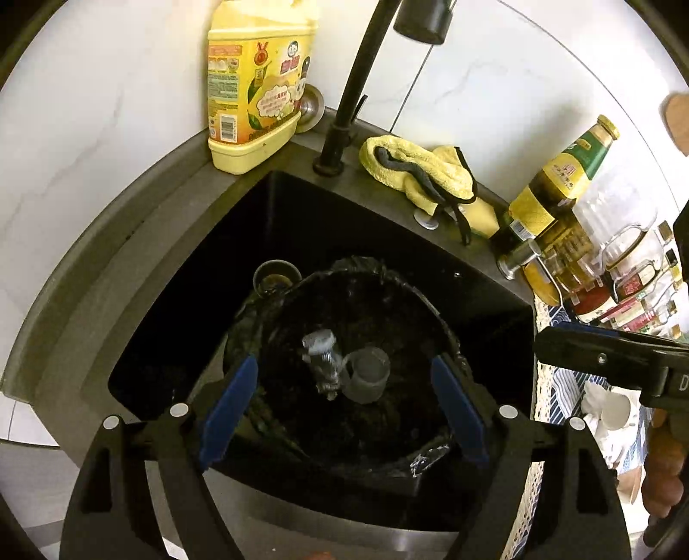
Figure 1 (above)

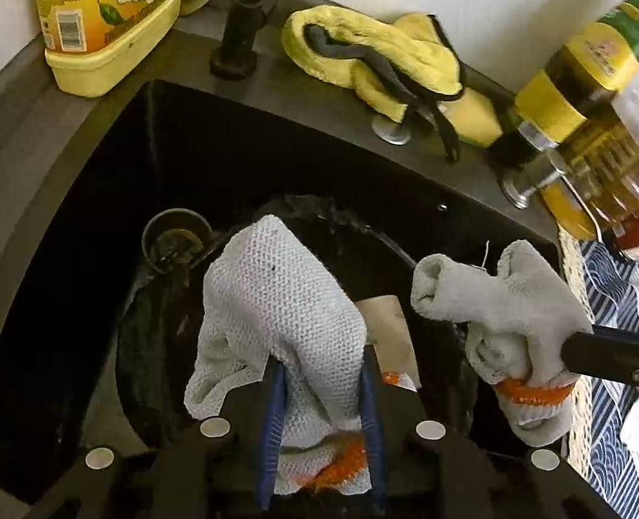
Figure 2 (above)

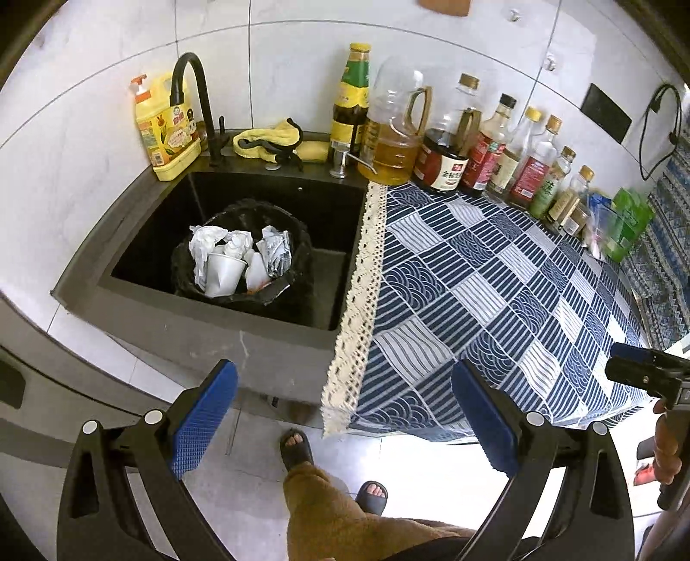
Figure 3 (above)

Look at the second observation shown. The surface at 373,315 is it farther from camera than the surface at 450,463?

yes

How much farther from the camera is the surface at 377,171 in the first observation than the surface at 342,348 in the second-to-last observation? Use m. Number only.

0.215

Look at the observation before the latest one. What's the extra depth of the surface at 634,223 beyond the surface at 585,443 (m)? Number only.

0.085

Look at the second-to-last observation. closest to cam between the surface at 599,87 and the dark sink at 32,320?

dark sink at 32,320

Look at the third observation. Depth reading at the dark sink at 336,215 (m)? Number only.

0.543

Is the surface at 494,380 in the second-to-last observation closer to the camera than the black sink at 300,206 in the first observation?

yes

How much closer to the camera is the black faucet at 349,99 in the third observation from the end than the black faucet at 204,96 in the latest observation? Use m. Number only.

0.132

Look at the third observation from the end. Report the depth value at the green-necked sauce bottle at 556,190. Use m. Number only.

0.242

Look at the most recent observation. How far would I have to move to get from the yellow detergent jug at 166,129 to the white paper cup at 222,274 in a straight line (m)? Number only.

0.335

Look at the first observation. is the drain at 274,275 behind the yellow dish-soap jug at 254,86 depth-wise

yes

